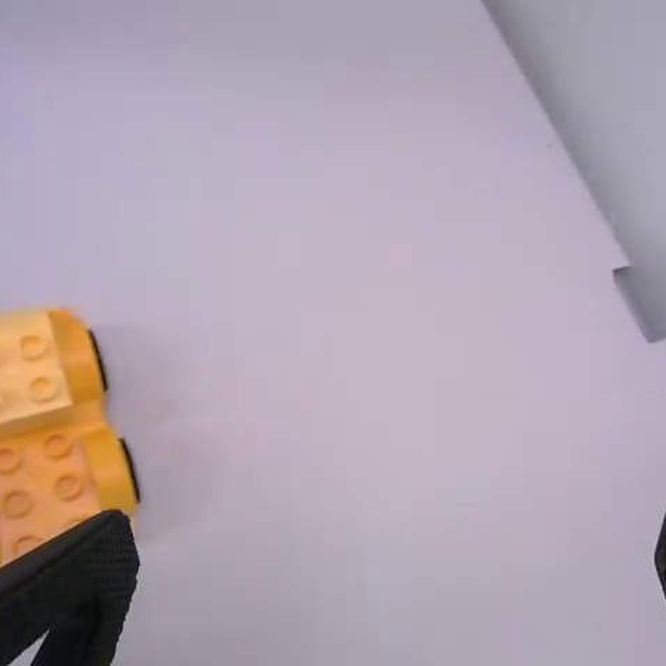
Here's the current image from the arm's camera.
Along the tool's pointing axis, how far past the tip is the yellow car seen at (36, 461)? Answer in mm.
84 millimetres
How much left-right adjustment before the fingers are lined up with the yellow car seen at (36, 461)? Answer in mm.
Left 129 millimetres
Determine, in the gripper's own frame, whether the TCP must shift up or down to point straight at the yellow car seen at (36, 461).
Down
